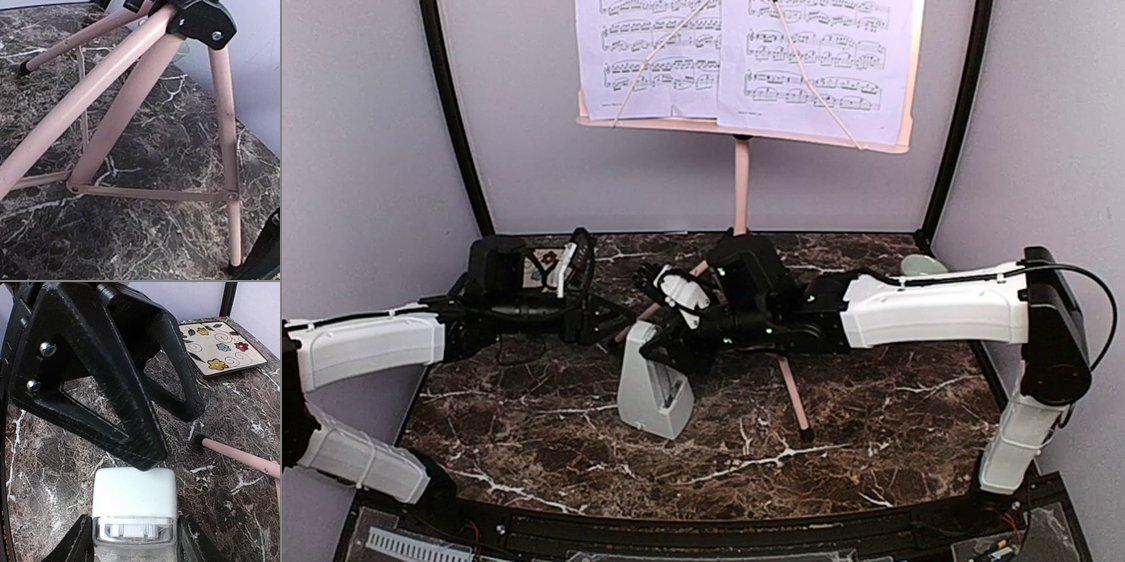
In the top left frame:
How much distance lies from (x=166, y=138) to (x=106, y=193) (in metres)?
0.242

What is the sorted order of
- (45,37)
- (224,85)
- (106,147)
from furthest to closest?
(45,37) → (106,147) → (224,85)

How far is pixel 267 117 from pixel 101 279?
1.960 feet

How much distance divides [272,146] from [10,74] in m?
0.606

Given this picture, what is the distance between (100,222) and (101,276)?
0.064m

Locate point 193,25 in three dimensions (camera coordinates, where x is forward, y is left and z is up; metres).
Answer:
(0.196, -0.032, 0.069)

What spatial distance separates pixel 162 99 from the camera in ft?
2.006

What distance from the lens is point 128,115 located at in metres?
0.259

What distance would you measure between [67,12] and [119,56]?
0.566 meters

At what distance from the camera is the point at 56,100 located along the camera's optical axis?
45.9 cm

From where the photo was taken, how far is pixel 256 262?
0.122 m

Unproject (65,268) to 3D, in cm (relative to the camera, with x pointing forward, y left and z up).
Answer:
(29.7, 7.1, -12.0)

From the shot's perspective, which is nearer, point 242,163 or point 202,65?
point 242,163

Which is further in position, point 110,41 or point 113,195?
point 110,41

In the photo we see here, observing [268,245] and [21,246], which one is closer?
[268,245]

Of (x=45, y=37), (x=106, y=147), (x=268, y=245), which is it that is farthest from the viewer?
(x=45, y=37)

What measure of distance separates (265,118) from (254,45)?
0.173m

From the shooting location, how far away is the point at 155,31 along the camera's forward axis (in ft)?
0.605

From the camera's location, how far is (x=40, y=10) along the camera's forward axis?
628 mm

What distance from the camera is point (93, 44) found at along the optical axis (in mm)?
628

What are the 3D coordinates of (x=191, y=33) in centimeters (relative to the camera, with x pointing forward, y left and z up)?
(20.0, -3.1, 6.6)

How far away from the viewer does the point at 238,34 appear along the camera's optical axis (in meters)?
0.734

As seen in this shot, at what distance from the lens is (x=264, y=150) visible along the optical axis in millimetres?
691
